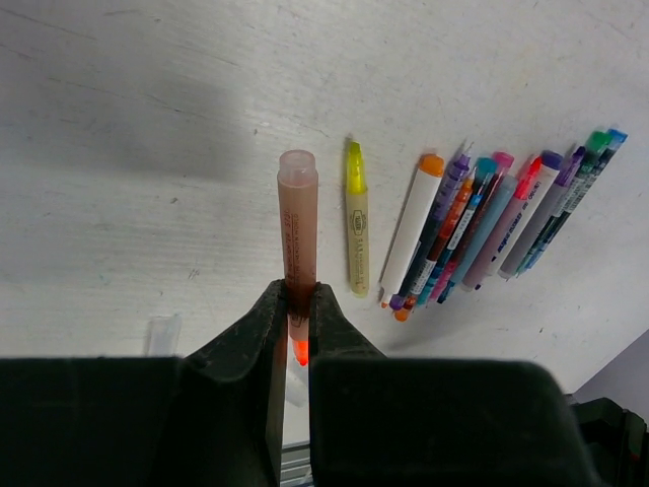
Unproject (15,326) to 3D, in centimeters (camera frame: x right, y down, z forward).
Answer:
(-14.0, 3.7, 18.3)

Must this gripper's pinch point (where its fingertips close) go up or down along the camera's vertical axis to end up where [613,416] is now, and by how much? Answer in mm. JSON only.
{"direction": "down", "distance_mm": 79}

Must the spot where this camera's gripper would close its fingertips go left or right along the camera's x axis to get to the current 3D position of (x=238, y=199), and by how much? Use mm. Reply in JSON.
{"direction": "left", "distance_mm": 30}

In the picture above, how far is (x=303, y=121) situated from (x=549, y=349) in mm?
438

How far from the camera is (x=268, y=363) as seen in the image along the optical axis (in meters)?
0.078

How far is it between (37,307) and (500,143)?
0.819ft

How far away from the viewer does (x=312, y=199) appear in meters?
0.122

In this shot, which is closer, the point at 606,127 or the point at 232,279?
the point at 232,279

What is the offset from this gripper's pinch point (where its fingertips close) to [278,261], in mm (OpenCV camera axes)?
(-16, -9, 68)

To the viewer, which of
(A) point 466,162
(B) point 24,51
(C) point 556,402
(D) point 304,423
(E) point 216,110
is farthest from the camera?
(A) point 466,162

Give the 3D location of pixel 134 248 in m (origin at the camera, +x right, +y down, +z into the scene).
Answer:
(-0.083, 0.000, 0.180)

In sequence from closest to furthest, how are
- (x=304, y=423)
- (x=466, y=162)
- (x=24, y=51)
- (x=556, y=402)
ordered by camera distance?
(x=556, y=402) → (x=304, y=423) → (x=24, y=51) → (x=466, y=162)

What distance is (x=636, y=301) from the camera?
46.6 cm

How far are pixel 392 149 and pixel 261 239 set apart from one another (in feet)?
0.262

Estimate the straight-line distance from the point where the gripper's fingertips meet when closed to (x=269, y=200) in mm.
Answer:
59

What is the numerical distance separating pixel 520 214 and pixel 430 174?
3.63 inches

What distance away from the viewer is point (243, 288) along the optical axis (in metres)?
0.221

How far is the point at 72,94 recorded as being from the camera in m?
0.133

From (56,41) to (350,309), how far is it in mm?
209

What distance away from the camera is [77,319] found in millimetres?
193

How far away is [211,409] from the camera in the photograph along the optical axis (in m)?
0.048

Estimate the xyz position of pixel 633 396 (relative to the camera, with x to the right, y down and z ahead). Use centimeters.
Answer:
(49.1, 23.1, 61.1)

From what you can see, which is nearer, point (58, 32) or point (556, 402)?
point (556, 402)

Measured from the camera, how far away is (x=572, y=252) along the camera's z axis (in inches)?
13.09

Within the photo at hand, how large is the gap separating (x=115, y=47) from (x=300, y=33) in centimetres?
6.4

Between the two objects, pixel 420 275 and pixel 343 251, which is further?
pixel 420 275

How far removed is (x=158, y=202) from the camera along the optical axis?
170 millimetres
